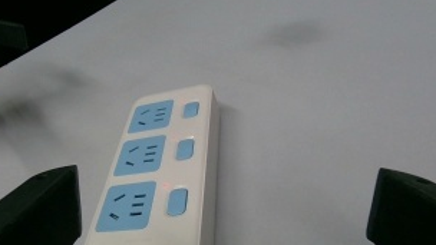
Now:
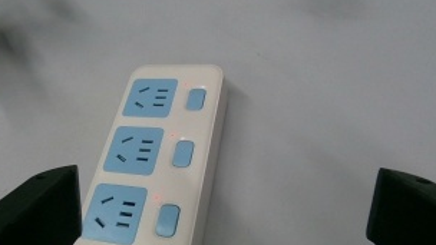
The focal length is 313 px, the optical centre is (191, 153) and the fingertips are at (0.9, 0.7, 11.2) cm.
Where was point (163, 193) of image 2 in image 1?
[171, 181]
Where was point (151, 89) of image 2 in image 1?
[151, 110]
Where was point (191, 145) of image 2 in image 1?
[191, 142]
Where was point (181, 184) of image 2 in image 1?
[186, 171]
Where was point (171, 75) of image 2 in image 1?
[167, 97]
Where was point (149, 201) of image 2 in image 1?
[159, 190]
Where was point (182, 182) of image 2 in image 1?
[187, 170]
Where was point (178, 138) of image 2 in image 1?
[179, 139]
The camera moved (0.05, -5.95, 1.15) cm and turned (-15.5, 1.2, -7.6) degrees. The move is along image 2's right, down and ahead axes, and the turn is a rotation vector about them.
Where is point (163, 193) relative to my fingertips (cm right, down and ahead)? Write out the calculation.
In image 1: (171, 181)
Lens distortion: small
Corrected for the turn = (171, 181) rotated by (15.5, -1.2, 7.6) degrees = (166, 92)
Parallax in y = 92 - 193 = -101 px
Pixels from centre = 92 - 153 = -61 px
Depth = (focal length × move down - pixels from centre × move ahead) / parallax = (313 × (-5.95) - (-61) × 1.15) / (-101) = (-1862.35 - (-70.15)) / (-101) = -1792.2 / (-101) = 17.7 cm
Right of the camera = (x - centre x) × depth / focal length = (163 - 191) × 17.7 / 313 = -1.6 cm
Down from the camera = (y - centre y) × depth / focal length = (193 - 153) × 17.7 / 313 = 2.3 cm
From the fingertips = (right, down, depth) - fingertips = (-1.6, 2.3, 17.7) - (0.9, 0.7, 11.2) = (-2.5, 1.6, 6.5) cm
Between the fingers? no
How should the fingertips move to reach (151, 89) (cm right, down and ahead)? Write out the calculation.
In image 1: (151, 110)
Lens distortion: small
Corrected for the turn = (151, 110) rotated by (15.5, -1.2, 7.6) degrees = (153, 12)
Parallax in y = 12 - 89 = -77 px
Pixels from centre = 12 - 153 = -141 px
Depth = (focal length × move down - pixels from centre × move ahead) / parallax = (313 × (-5.95) - (-141) × 1.15) / (-77) = (-1862.35 - (-162.15)) / (-77) = -1700.2 / (-77) = 22.1 cm
Right of the camera = (x - centre x) × depth / focal length = (151 - 191) × 22.1 / 313 = -2.8 cm
Down from the camera = (y - centre y) × depth / focal length = (89 - 153) × 22.1 / 313 = -4.5 cm
From the fingertips = (right, down, depth) - fingertips = (-2.8, -4.5, 22.1) - (0.9, 0.7, 11.2) = (-3.7, -5.2, 10.9) cm
Between the fingers? no
